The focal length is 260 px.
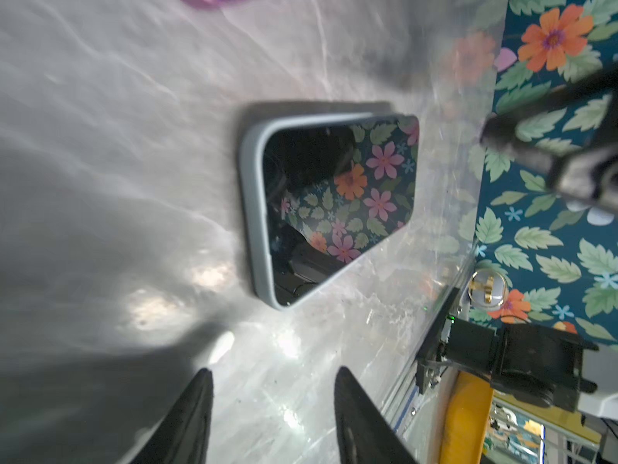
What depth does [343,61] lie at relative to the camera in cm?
13.8

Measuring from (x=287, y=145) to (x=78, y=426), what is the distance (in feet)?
0.351

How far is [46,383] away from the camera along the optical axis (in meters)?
0.058

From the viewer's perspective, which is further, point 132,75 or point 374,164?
point 374,164

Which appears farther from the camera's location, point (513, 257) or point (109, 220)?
point (513, 257)

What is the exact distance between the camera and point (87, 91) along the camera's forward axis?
57 mm

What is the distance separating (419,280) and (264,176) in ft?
0.922

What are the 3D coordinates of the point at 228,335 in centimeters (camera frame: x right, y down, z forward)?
(-3.4, 4.0, 10.3)

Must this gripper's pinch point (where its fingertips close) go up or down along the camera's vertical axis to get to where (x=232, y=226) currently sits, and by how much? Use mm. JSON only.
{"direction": "up", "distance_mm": 54}

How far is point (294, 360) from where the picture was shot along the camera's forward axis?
14.4 centimetres

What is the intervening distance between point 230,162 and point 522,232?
72.3 cm

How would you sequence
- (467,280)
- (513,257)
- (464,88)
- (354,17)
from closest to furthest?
(354,17), (464,88), (467,280), (513,257)

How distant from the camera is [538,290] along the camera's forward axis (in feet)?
2.095

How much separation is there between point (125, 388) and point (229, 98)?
0.314ft

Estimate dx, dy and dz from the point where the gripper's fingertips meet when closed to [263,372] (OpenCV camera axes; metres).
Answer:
(-0.010, 0.013, 0.032)

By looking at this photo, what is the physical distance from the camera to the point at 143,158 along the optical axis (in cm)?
6.9

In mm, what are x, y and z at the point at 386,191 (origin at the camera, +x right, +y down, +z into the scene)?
(47, -24, 170)

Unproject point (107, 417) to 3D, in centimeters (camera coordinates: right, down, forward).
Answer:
(-6.1, 5.3, 7.0)

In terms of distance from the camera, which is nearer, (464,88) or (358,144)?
(358,144)

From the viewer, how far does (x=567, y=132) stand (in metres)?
0.547

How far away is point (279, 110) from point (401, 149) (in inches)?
3.68

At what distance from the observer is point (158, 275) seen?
0.077 meters

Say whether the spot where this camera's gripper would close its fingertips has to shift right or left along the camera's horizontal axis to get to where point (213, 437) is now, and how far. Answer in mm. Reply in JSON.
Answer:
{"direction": "left", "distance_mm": 28}

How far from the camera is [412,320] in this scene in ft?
1.079

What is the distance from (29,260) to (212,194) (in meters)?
0.051

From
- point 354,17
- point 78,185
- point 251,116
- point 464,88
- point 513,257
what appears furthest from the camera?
point 513,257

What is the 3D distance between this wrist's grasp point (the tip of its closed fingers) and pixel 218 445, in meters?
0.047
